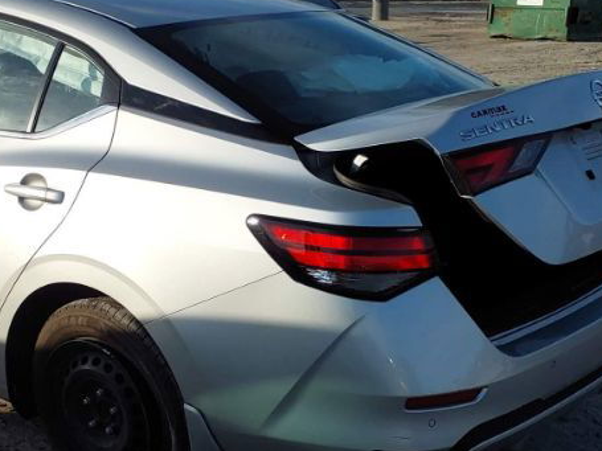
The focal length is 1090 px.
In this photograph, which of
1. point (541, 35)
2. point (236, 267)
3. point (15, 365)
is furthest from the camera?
point (541, 35)

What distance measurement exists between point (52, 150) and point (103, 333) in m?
0.64

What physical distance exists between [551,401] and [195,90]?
1.44m

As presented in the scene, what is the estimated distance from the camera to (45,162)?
11.5 feet

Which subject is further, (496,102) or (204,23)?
(204,23)

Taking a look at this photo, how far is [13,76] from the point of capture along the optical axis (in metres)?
3.78

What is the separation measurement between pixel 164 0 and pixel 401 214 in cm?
158

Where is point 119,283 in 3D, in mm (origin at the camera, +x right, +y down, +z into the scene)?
(-553, 178, 3276)

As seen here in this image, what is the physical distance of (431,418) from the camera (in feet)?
9.89

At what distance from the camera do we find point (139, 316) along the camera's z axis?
10.7 feet

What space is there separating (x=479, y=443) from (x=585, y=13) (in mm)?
22176

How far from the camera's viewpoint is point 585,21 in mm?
24220

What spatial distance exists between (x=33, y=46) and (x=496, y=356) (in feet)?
6.21

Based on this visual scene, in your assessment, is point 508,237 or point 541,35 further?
point 541,35

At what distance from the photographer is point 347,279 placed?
295 cm

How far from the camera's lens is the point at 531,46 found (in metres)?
22.7

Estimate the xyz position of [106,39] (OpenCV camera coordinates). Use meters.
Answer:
(-0.65, -0.62, 3.59)

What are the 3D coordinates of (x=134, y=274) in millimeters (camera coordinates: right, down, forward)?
(-501, 147, 3234)

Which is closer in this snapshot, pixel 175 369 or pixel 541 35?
pixel 175 369

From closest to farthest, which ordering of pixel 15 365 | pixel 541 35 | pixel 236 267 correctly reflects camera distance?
pixel 236 267 → pixel 15 365 → pixel 541 35

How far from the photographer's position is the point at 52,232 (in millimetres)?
3415

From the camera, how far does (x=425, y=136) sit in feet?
9.84

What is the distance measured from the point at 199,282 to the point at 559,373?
1.12m
